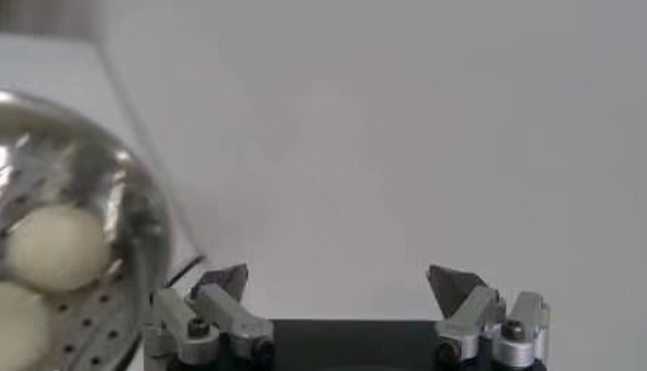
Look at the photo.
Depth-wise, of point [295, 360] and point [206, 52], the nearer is point [295, 360].
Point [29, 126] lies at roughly 0.419 m from the camera.
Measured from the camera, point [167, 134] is 0.708 m away.
